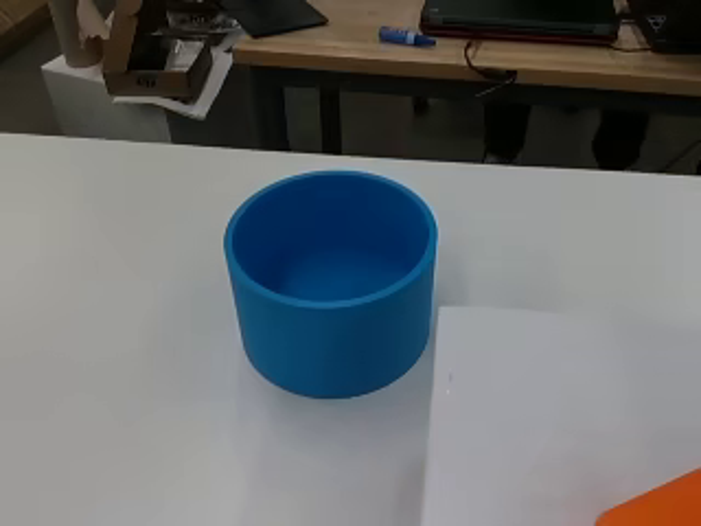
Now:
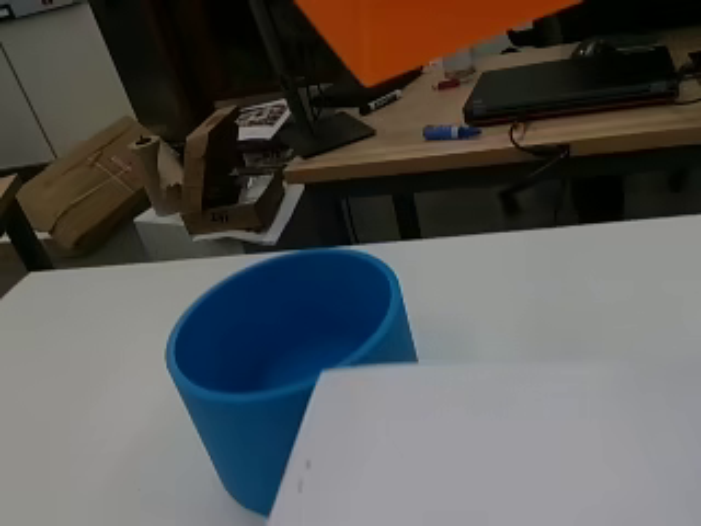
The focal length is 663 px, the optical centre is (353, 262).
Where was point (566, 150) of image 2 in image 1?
[512, 76]
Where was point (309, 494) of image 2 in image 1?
[460, 401]
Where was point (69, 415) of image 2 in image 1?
[78, 290]
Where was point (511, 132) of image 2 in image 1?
[466, 49]
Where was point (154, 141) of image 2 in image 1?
out of view
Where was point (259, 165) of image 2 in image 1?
[186, 28]
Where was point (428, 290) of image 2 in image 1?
hidden
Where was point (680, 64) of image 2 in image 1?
[619, 7]
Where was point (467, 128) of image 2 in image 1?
[422, 36]
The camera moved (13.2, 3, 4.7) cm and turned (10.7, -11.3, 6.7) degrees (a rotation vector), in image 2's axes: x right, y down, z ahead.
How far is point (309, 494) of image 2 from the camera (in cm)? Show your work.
Match in image 1: (460, 401)
Lens distortion: small
Corrected for the turn = (460, 401) rotated by (-10.7, 11.3, -6.7) degrees = (637, 526)
Shift in x = 637 - 309 = 328 px
Pixels from centre = 637 - 353 = 284 px
Depth = (focal length * move right - pixels from centre * move ahead) / shift = (663 * 13.2 - 284 * 4.7) / 328 = (8751.6 - 1334.8) / 328 = 7416.8 / 328 = 22.6 cm
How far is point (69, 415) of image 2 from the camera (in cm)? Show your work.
Match in image 1: (78, 290)
Lens distortion: small
Corrected for the turn = (78, 290) rotated by (-10.7, 11.3, -6.7) degrees = (228, 435)
Shift in x = 228 - 69 = 159 px
Pixels from centre = 228 - 353 = -125 px
Depth = (focal length * move right - pixels from centre * move ahead) / shift = (663 * 13.2 - (-125) * 4.7) / 159 = (8751.6 - (-587.5)) / 159 = 9339.1 / 159 = 58.7 cm
